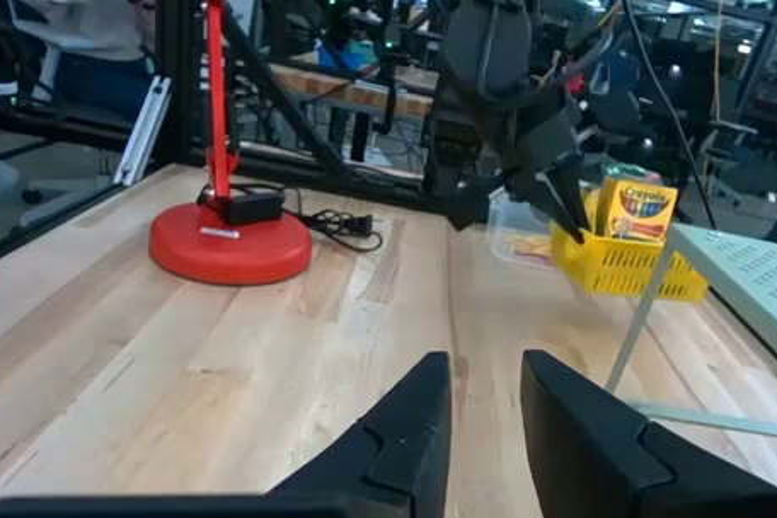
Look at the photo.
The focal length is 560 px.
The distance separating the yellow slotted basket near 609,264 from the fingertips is four hundred thirty-four millimetres.
